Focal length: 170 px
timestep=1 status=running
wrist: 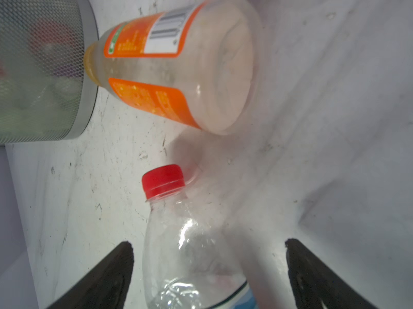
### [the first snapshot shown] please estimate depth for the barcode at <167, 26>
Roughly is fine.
Roughly 3 inches from the viewpoint.

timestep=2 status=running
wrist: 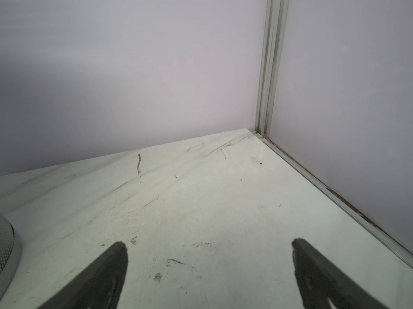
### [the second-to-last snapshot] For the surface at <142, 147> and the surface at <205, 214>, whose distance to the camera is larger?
Farther: the surface at <142, 147>

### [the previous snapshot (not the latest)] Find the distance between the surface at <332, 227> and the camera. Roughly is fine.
The surface at <332, 227> sits about 4 inches away.

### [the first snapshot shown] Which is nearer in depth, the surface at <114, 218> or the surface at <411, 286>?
The surface at <411, 286> is closest.

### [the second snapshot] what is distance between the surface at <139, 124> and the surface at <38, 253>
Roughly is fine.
The distance is about 10 inches.

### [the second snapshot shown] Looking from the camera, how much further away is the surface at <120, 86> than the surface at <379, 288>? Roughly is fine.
Looks like 7 inches.

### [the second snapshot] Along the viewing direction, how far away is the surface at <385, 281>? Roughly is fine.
It's about 7 inches away.

